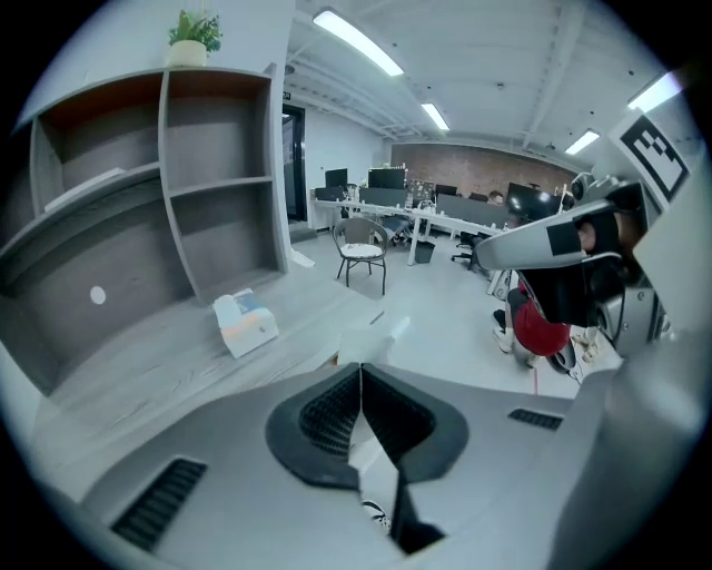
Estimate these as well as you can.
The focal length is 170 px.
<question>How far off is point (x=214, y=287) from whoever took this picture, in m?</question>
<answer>It's roughly 0.410 meters from the lens.</answer>
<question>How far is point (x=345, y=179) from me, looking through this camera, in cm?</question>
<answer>Approximately 257.1 centimeters.</answer>
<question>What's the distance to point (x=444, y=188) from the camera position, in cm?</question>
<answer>Maybe 358.1 centimeters.</answer>
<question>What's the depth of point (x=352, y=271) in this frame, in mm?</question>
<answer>About 2077 millimeters.</answer>
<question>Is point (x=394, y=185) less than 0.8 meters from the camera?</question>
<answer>no</answer>
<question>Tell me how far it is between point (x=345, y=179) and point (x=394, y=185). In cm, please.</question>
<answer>approx 98.1 centimeters</answer>
